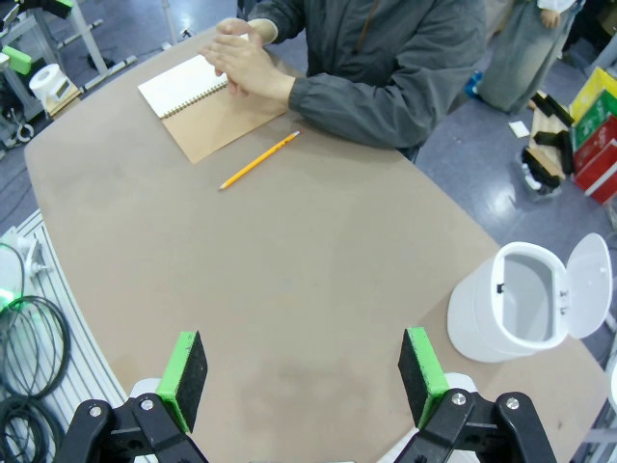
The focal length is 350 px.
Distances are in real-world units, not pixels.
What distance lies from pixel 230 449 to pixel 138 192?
43.6 centimetres

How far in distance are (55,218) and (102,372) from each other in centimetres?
30.5

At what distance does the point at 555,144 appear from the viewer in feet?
5.850

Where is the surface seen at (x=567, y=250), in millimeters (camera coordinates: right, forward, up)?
(1410, 1541, -62)

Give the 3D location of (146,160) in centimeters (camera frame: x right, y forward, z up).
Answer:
(-29.7, 58.5, 14.3)

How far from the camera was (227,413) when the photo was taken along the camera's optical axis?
0.420 metres

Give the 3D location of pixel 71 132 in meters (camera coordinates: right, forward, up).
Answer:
(-0.516, 0.618, 0.232)

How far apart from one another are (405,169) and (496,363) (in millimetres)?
356

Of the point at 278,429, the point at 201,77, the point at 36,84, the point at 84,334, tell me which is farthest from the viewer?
the point at 36,84

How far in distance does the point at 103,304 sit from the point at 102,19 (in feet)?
10.839

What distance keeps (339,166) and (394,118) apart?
0.124 meters

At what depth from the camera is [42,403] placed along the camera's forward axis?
1.690 feet

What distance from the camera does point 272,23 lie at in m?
0.632

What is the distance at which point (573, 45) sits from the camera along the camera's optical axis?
2.512 metres

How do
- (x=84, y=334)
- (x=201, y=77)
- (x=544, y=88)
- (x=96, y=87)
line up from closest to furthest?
(x=84, y=334), (x=201, y=77), (x=96, y=87), (x=544, y=88)

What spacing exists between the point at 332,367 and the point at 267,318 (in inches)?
4.38

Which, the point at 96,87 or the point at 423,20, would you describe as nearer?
the point at 423,20

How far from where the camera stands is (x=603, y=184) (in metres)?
1.553

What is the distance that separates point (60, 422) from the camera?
50.5 cm

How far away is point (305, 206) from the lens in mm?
552

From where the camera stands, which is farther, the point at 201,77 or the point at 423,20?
the point at 201,77

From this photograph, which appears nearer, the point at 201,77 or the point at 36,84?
the point at 201,77

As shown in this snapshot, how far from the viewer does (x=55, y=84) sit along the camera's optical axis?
1333 millimetres
